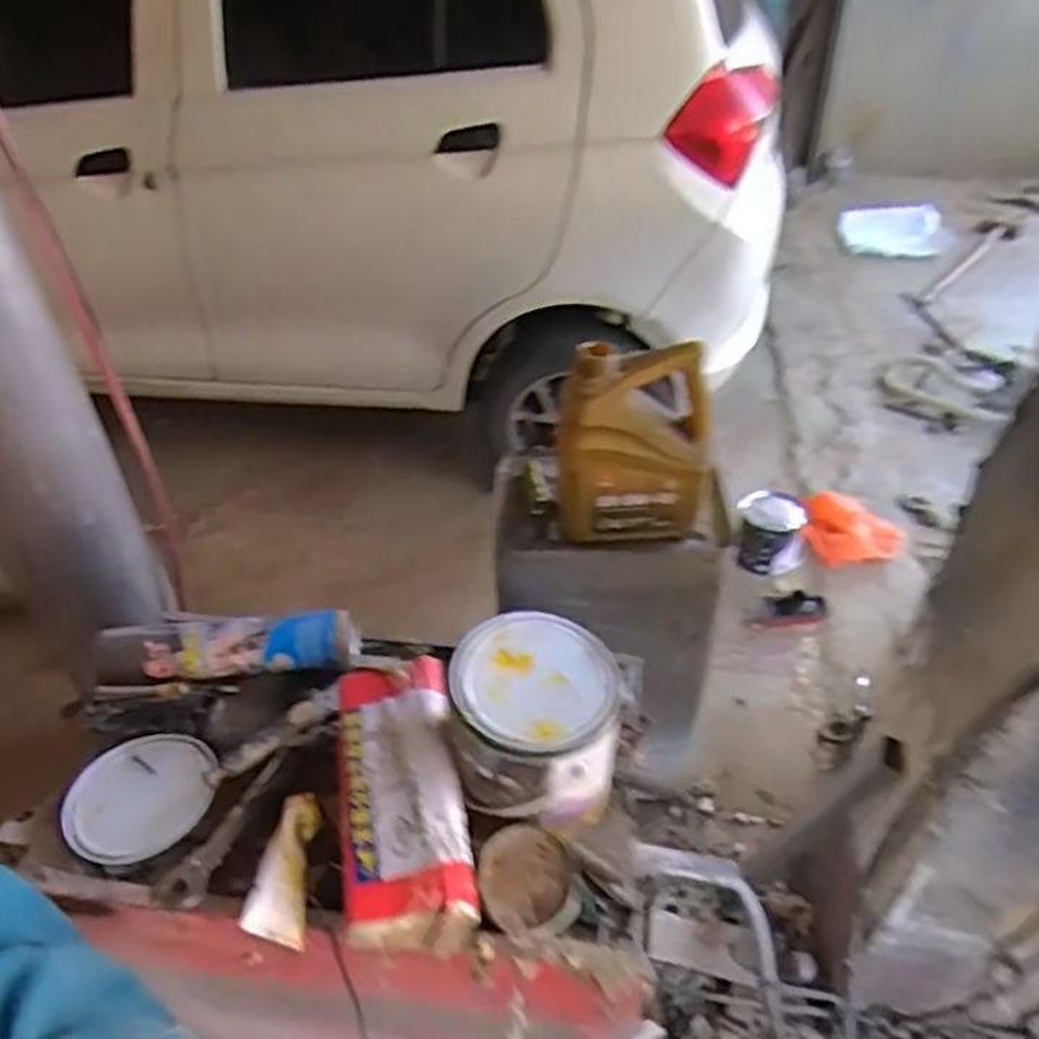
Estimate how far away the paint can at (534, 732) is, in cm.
76.7
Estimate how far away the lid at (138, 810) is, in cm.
82.2
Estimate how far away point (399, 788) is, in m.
0.727
